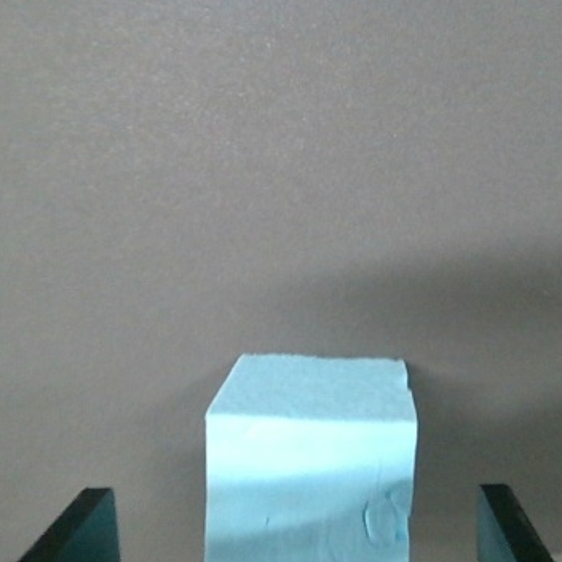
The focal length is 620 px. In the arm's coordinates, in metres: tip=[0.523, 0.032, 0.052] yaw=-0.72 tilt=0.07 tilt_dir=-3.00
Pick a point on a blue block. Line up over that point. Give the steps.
Blue block: at (313, 490)
Spot straight below the gripper: (299, 526)
Offset right in the picture ≈ 0.004 m
Offset up in the picture ≈ 0.010 m
Picture right, in the arm's axes = (cos(yaw), sin(yaw)) = (cos(-0.72), sin(-0.72)) = (0.752, -0.659)
Picture up, in the arm's axes = (-sin(yaw), cos(yaw)) = (0.659, 0.752)
Move = offset right × picture right + offset up × picture up = 0.004 × (0.752, -0.659) + 0.010 × (0.659, 0.752) = (0.010, 0.005) m
Goal = tip + move = (0.523, 0.032) + (0.010, 0.005) = (0.533, 0.037) m
Distance to move = √(0.010² + 0.005²) = 0.011 m
Lined up to begin with (within 0.02 m)? 0.011 < 0.02, so yes
